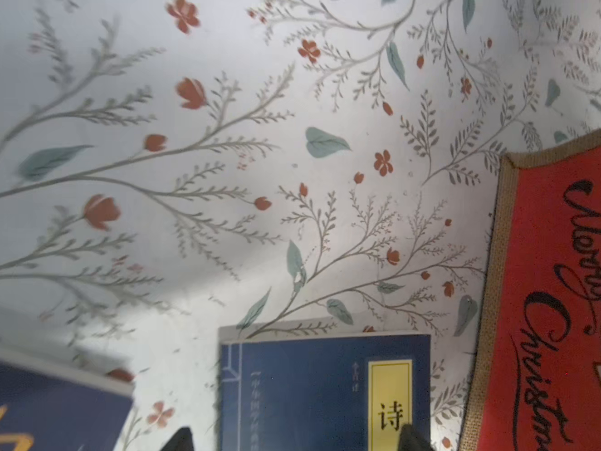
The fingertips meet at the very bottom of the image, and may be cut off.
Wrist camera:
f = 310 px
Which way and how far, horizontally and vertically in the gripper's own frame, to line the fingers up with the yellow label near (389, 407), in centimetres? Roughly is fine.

6 cm to the right, then 7 cm down

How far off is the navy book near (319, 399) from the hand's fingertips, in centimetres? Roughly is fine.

8 cm

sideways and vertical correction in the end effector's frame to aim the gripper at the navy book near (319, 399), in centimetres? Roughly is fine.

1 cm to the right, then 5 cm down

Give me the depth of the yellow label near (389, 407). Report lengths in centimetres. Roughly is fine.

19 cm

